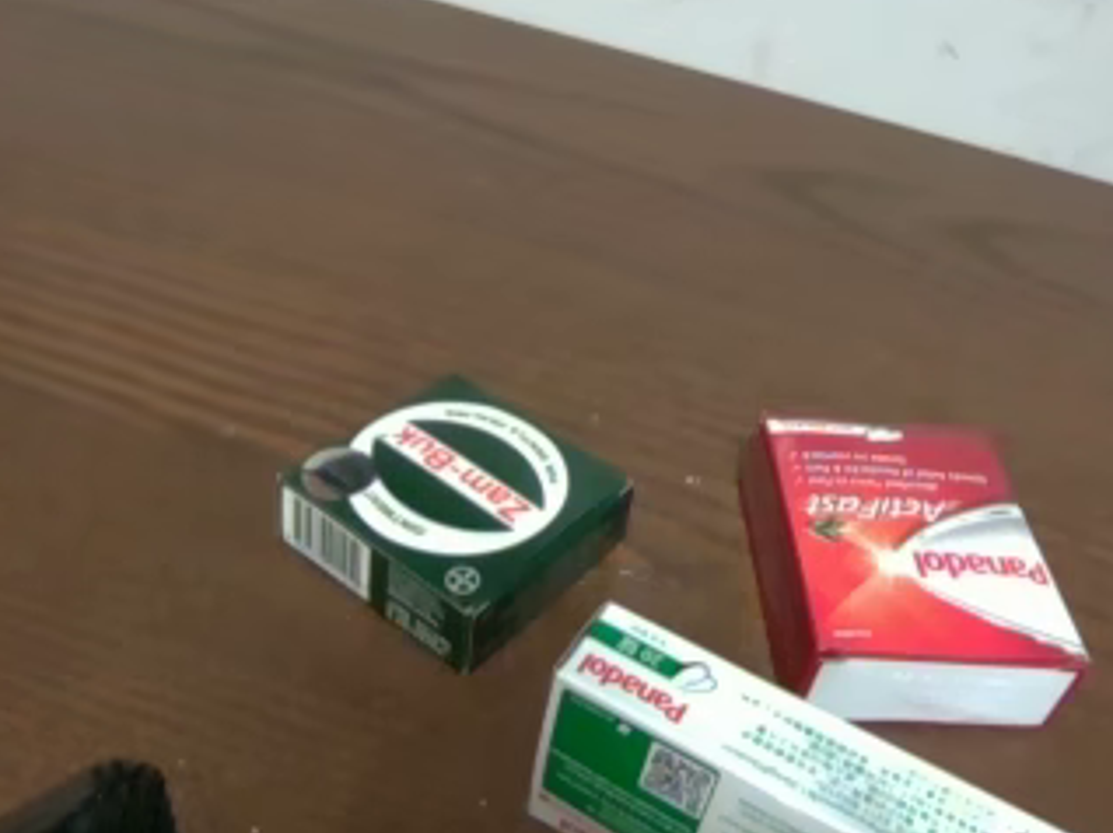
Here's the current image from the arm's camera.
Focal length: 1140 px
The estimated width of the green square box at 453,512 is 7 cm.
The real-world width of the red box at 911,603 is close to 8 cm.
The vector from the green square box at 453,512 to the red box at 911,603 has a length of 11 cm.
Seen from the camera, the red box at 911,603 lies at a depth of 28 cm.
